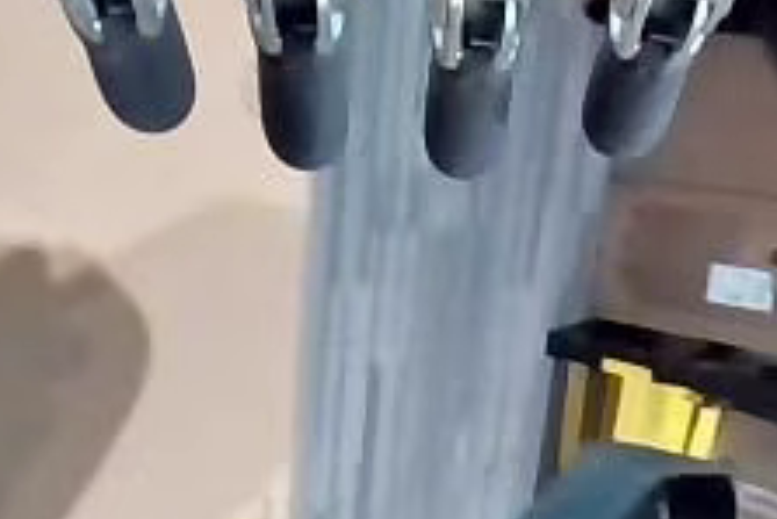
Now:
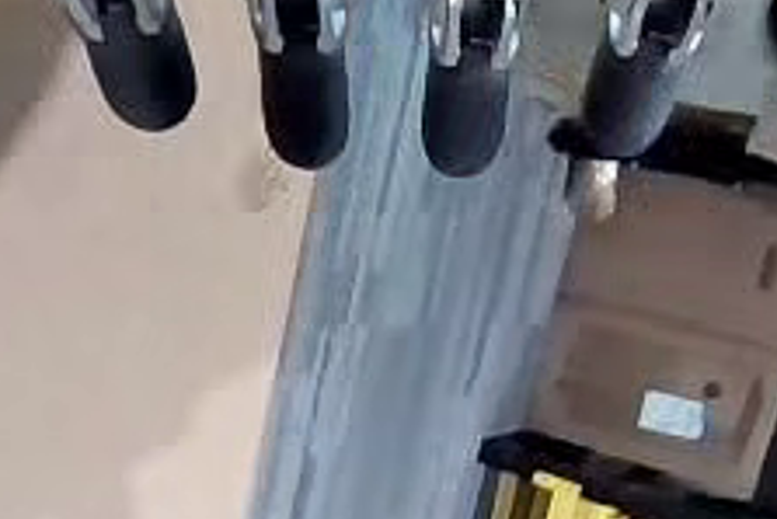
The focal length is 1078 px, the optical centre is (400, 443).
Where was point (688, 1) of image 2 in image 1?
on the gripper
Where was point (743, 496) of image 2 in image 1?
out of view
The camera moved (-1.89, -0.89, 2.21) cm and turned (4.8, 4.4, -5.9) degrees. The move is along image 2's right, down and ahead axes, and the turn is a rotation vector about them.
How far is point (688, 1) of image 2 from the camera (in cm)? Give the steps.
In image 1: it moves with the camera, so can't triangulate
Depth ≈ 13.7 cm
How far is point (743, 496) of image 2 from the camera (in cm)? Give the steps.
In image 1: out of view, so can't triangulate
Depth ≈ 176.1 cm
